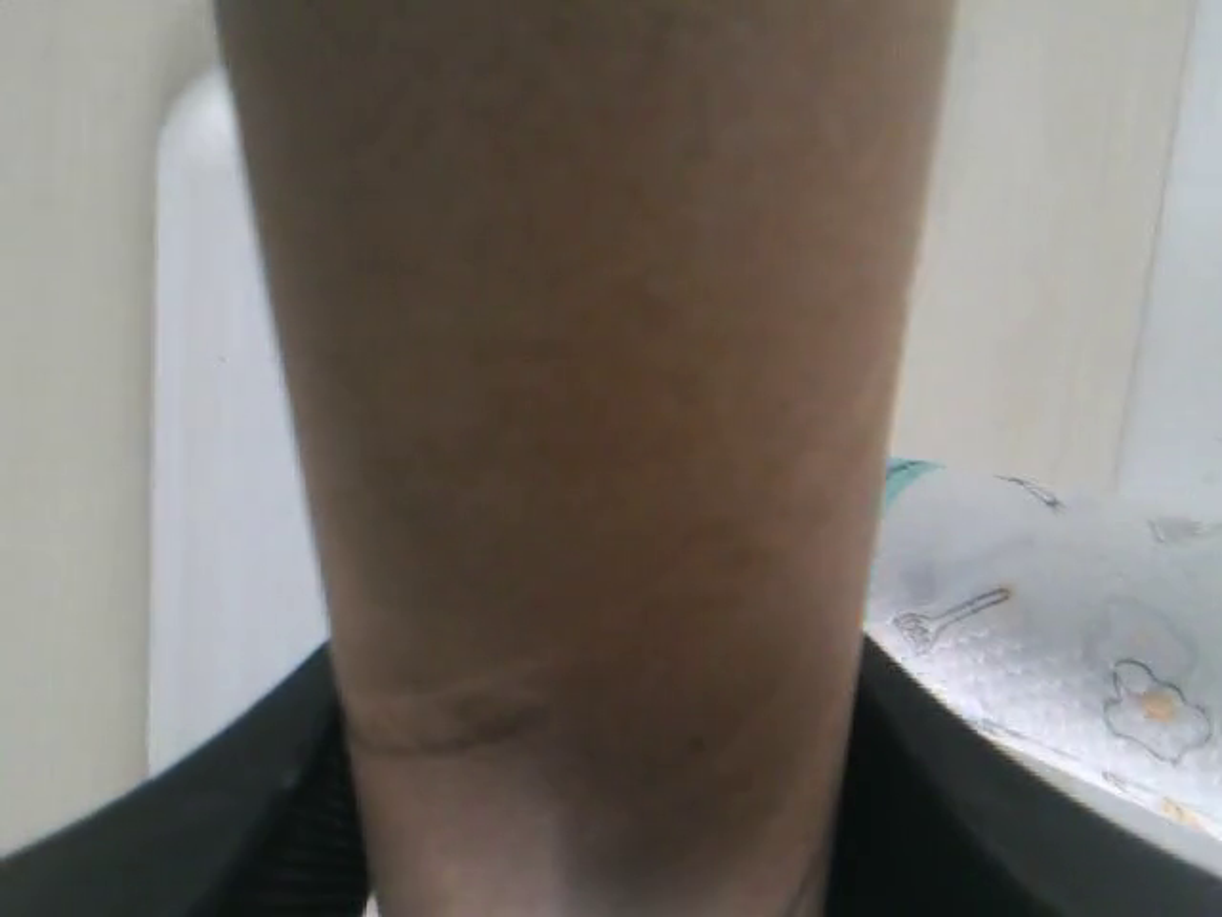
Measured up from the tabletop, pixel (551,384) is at 23.3 cm.
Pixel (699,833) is 22.9 cm above the tabletop.
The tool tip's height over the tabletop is 19.1 cm.
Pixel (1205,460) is 4.4 cm above the tabletop.
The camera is 28.9 cm above the tabletop.
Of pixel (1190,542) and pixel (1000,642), pixel (1190,542) is higher.
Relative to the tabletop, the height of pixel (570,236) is 23.6 cm.
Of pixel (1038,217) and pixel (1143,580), pixel (1143,580) is higher.
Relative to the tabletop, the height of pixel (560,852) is 22.4 cm.
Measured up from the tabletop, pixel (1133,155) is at 0.0 cm.
